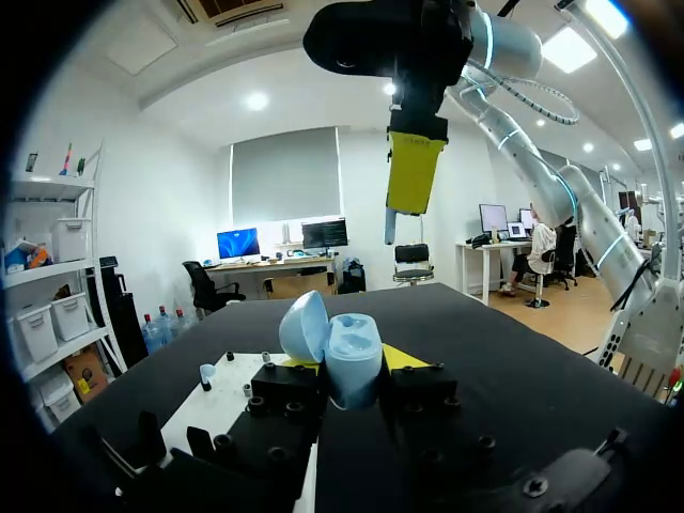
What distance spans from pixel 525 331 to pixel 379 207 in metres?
2.619

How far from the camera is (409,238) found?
2.741 meters

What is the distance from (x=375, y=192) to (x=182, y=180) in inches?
97.43

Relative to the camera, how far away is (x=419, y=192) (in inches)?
3.94

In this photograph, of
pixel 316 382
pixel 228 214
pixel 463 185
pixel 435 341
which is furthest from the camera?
pixel 228 214

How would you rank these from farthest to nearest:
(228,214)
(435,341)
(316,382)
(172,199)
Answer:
(228,214) > (172,199) > (435,341) > (316,382)

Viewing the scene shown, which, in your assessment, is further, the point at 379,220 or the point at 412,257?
the point at 379,220

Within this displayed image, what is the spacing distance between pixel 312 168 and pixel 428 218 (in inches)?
63.85

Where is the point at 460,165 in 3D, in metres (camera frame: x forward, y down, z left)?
(2.547, -1.266, -1.421)

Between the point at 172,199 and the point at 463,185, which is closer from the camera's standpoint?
the point at 172,199

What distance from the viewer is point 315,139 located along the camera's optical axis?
2.713 m

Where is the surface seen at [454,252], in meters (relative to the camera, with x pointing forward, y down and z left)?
(2.636, -0.101, -1.285)

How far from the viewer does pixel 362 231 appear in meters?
2.789

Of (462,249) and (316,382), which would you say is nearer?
(316,382)

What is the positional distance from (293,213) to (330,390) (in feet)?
9.488

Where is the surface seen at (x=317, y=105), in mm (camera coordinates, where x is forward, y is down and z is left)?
(2107, -1775, 396)

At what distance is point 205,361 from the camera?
273 mm

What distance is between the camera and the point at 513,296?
2.313m

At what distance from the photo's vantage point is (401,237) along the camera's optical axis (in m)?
2.747

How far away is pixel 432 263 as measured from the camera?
2.719 m

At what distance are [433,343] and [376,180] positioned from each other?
2.710 m

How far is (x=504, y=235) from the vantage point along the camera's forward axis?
2.397m

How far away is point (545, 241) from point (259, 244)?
340.0cm
